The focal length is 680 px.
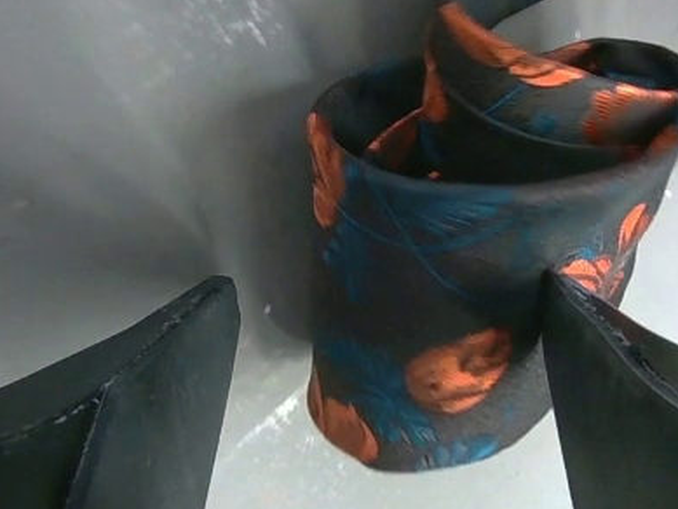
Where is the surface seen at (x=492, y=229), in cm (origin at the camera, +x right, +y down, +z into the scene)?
(2.7, -0.4, 11.8)

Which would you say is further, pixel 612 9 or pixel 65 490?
pixel 612 9

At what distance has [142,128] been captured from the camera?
0.434ft

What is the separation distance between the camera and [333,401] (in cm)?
14.9

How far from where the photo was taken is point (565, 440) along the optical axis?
12.8 centimetres

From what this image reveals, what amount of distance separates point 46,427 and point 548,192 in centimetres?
8.4

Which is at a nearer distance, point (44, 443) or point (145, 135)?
point (44, 443)

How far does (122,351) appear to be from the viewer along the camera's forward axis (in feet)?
0.341

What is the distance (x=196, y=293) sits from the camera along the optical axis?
0.135 meters

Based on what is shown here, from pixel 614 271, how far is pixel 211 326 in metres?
0.084

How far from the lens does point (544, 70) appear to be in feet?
0.401

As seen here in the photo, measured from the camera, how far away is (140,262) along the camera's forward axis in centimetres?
14.4

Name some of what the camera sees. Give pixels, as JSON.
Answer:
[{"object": "tie", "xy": [461, 309]}]

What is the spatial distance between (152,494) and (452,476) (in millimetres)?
160

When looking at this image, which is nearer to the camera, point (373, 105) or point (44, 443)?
point (44, 443)

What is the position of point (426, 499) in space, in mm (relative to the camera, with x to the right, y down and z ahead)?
(30, 84, 238)

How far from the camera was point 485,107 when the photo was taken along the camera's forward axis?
0.128 metres

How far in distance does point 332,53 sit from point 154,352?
0.255 ft
